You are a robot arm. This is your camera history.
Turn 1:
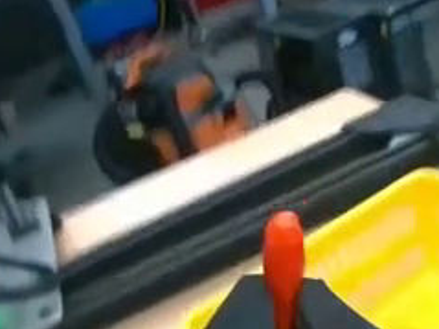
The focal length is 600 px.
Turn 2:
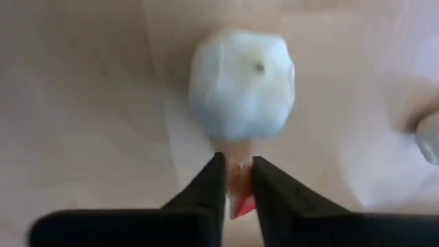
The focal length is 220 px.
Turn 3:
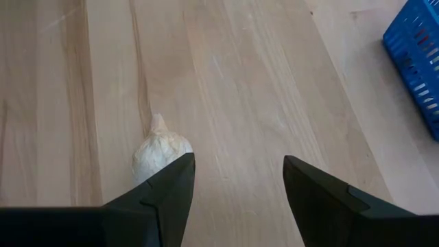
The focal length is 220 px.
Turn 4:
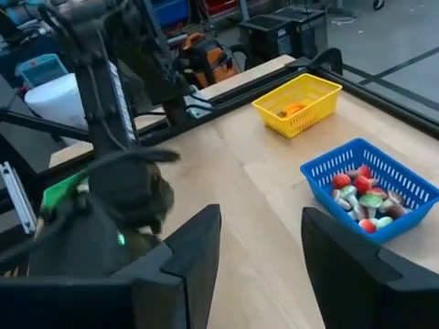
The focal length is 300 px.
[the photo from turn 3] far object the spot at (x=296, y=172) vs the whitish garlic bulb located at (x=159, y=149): the whitish garlic bulb located at (x=159, y=149)
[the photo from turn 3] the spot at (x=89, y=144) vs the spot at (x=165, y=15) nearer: the spot at (x=89, y=144)
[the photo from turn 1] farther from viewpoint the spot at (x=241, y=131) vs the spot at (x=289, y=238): the spot at (x=241, y=131)
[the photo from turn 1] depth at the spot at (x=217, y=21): 3.89 m
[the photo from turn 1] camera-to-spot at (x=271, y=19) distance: 2.26 m
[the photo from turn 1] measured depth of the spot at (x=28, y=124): 3.10 m
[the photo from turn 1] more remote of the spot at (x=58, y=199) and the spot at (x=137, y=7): the spot at (x=137, y=7)
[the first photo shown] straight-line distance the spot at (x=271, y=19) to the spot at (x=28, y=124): 1.48 m
